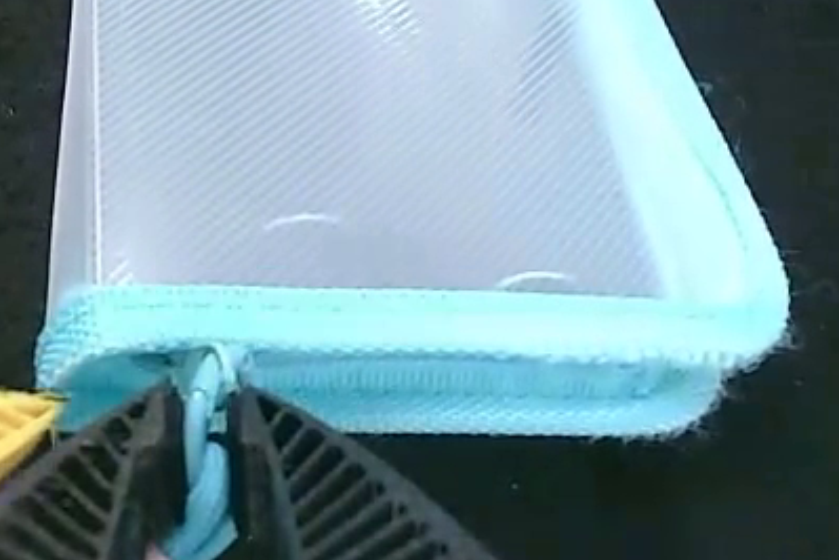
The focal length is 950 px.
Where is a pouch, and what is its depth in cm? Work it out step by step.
Position in the image: (354, 114)
Endpoints: (64, 108), (713, 120)
Size in pixels = √((713 − 64)² + (120 − 108)²) = 649 px
Physical size ≈ 14.9 cm
Distance from the camera = focal length × physical size / size in pixels = 950 × 14.9 / 649 = 21.8 cm
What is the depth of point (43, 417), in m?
0.131
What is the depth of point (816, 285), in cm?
23.0
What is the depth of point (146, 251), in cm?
20.8
